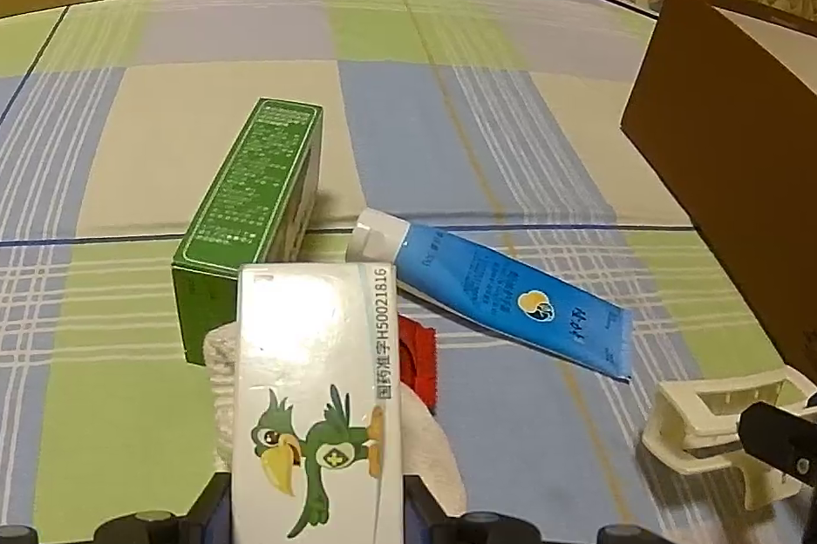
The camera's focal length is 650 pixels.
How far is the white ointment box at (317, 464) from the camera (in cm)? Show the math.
True span ≈ 3.6 cm
Endpoints: (230, 464), (401, 464)
Span in the image = 401 - 230 = 171 px
Depth = focal length · true span / span in the image = 650 · 3.6 / 171 = 13.7 cm
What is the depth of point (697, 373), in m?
0.267
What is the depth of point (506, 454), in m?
0.235
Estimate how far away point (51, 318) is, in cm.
25.9
